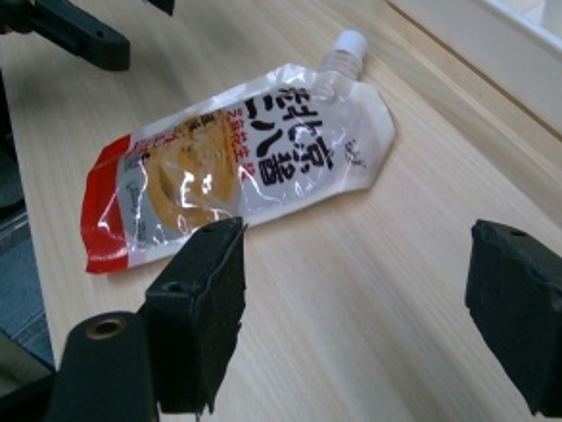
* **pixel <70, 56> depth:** 33.6 centimeters
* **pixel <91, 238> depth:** 21.2 centimeters
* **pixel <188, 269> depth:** 7.7 centimeters
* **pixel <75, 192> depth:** 25.5 centimeters
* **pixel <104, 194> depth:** 22.1 centimeters
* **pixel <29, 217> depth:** 25.7 centimeters
